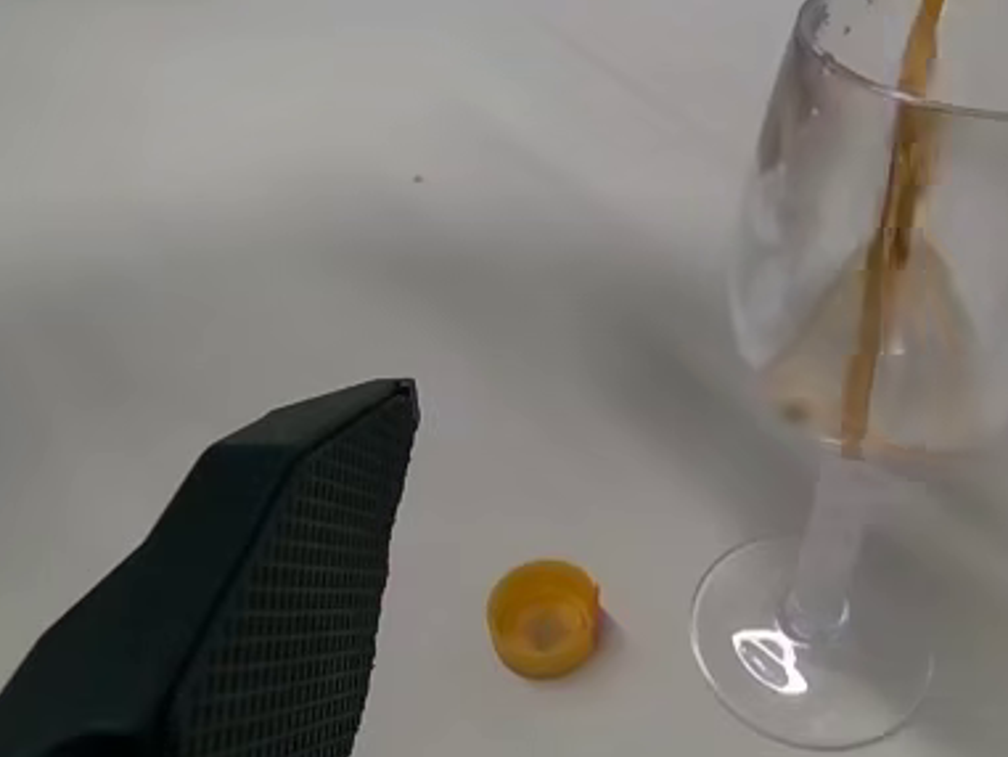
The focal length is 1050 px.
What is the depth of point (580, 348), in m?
0.396
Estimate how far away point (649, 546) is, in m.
0.325
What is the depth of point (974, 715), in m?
0.285
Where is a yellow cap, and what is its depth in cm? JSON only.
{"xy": [546, 604], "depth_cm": 29.5}
